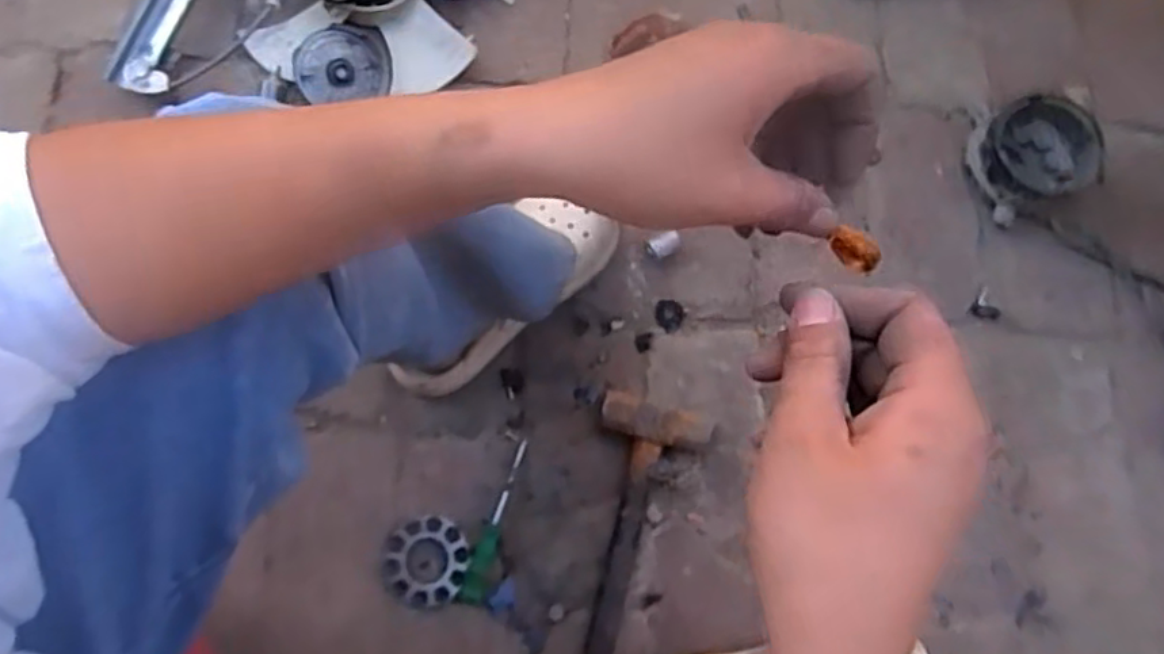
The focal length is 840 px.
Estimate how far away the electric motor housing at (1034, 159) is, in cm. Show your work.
Edge pixels: (970, 179), (1097, 119)
Physical size ≈ 14.4 cm
Apparent size = √((1097 − 970)² + (179 − 119)²) = 140 px
Distance from the camera = focal length × physical size / apparent size = 840 × 14.4 / 140 = 86.4 cm
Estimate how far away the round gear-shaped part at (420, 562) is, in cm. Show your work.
Edge pixels: (427, 515), (426, 609)
Physical size ≈ 8.6 cm
Apparent size = √((427 − 426)² + (609 − 515)²) = 94 px
Distance from the camera = focal length × physical size / apparent size = 840 × 8.6 / 94 = 76.9 cm
